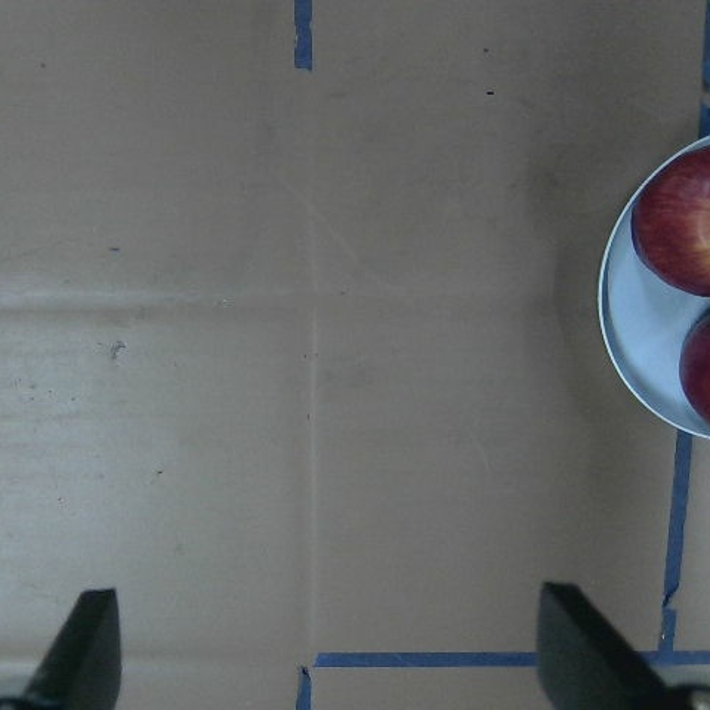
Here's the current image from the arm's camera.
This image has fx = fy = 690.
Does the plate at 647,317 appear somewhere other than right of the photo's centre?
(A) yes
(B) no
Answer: (B)
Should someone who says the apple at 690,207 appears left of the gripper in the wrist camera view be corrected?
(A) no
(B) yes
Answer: (B)
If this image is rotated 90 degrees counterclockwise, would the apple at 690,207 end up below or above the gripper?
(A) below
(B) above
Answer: (B)
